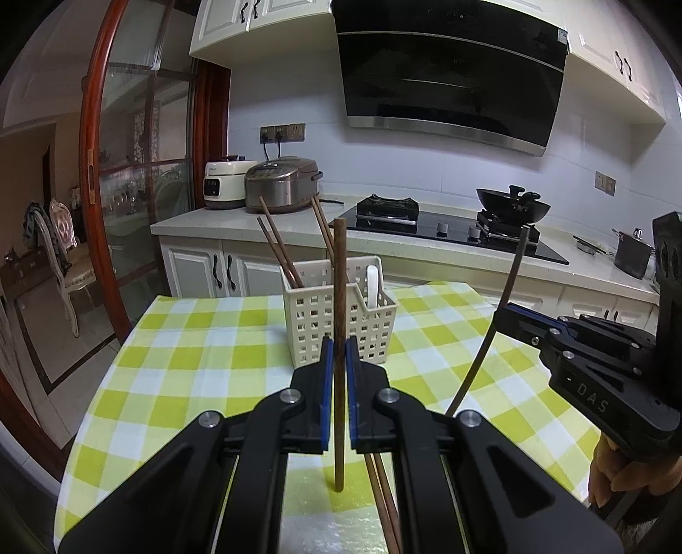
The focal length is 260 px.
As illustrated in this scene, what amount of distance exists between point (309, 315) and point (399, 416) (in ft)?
0.83

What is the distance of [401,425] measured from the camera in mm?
62

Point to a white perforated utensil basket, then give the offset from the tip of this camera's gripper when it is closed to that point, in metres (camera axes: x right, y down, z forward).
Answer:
(318, 313), offset (-0.025, 0.004, 0.186)

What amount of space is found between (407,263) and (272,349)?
44.1cm

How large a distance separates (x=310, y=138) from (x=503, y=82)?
3.075 feet

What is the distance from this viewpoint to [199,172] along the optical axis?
4.102 feet

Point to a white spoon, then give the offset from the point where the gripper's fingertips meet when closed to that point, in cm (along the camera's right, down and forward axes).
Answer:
(373,290), offset (5.0, -2.0, 25.7)

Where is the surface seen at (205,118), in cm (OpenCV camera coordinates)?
(-76.8, -92.6, 114.7)

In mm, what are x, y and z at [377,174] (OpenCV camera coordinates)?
(176, -504, 1172)

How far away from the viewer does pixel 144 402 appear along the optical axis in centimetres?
27.2

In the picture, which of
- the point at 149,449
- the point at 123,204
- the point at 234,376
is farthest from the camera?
the point at 123,204

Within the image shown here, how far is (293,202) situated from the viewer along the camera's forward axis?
38.42 inches

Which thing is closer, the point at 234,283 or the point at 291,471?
the point at 291,471

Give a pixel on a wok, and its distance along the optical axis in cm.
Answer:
(511, 205), 71.3 cm

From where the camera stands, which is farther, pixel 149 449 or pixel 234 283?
pixel 234 283

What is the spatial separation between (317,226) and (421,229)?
0.33 metres

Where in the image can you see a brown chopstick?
[338, 276]

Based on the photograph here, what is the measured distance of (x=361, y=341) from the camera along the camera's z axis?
36.1 centimetres

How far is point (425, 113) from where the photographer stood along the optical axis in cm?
88.2

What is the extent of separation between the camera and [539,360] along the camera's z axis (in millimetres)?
377

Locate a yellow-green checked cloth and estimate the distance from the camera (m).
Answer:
[192, 354], 0.384 m

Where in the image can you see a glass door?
(141, 192)

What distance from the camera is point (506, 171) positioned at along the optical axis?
3.225 ft
